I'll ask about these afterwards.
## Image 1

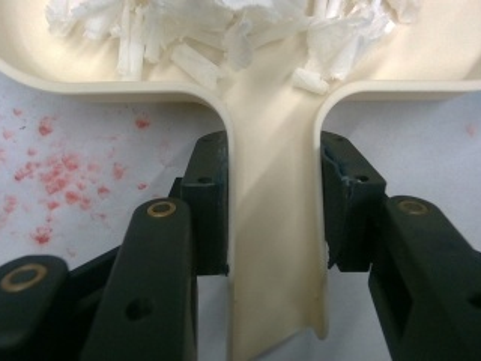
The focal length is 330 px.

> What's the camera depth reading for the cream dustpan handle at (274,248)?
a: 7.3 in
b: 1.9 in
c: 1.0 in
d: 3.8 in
d
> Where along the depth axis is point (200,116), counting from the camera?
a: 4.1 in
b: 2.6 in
a
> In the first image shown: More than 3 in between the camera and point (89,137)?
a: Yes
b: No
a
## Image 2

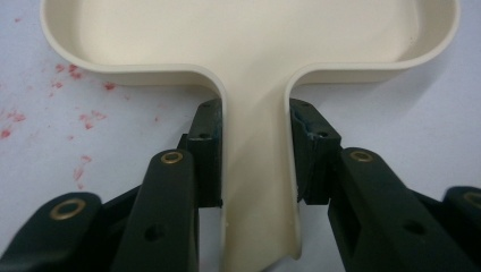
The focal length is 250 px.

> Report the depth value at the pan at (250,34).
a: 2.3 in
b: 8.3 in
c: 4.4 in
c
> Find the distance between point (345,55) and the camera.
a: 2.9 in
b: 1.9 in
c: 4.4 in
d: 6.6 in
c
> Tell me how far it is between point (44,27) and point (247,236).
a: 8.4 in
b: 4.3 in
b
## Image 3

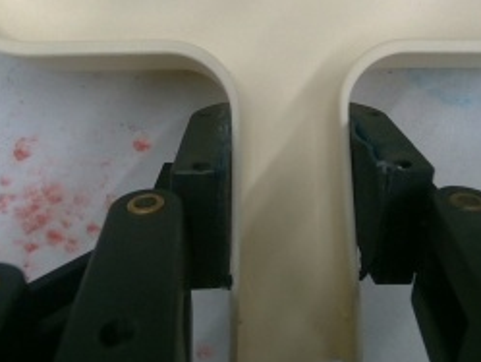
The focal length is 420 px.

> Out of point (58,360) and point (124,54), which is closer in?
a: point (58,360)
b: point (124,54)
a
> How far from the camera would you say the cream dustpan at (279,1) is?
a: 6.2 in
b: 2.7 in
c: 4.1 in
c
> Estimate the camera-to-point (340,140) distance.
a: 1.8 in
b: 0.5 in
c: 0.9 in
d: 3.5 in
d
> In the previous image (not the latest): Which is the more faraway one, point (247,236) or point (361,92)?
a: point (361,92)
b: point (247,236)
a
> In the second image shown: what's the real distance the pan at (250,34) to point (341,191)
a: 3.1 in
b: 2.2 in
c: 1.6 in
a
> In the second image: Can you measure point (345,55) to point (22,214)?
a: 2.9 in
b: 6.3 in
b
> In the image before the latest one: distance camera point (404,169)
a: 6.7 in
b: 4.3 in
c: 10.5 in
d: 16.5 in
b
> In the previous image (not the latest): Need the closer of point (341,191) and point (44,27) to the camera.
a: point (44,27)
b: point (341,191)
b
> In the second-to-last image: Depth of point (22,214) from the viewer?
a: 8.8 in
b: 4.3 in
b
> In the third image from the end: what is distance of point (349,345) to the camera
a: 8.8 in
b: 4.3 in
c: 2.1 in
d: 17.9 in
b
